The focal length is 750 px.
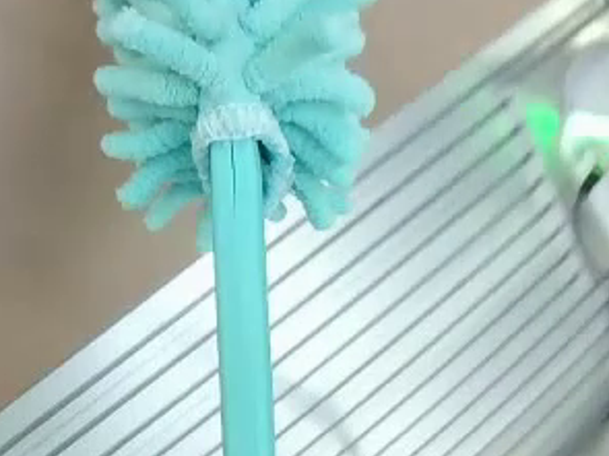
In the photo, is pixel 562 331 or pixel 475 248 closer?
pixel 475 248

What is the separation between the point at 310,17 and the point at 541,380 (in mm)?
720

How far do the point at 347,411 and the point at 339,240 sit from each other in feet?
0.528

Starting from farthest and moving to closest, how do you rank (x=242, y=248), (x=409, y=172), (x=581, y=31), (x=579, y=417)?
(x=579, y=417)
(x=581, y=31)
(x=409, y=172)
(x=242, y=248)

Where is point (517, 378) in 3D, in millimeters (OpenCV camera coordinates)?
(230, 155, 771)

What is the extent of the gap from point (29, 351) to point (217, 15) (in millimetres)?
323

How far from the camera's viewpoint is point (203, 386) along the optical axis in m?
0.611

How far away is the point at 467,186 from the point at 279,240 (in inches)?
7.96

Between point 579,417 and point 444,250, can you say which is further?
point 579,417

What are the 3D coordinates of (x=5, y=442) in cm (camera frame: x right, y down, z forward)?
(-23.4, 16.7, 53.8)

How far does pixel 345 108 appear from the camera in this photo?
155mm

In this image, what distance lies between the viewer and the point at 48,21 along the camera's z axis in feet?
1.286

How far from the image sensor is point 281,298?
63.3cm

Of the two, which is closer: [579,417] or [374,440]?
[374,440]

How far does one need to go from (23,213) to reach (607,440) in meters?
0.721

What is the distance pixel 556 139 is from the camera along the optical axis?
0.739 m

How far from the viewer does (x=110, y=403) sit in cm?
57.5

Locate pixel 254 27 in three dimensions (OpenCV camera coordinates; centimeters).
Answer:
(-0.9, -4.0, 14.7)

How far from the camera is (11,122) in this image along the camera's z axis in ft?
1.279

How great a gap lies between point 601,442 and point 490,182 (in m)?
0.359

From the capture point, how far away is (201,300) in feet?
1.964

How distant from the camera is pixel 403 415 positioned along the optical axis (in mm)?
710

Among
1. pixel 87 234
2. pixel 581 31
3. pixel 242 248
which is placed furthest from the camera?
pixel 581 31
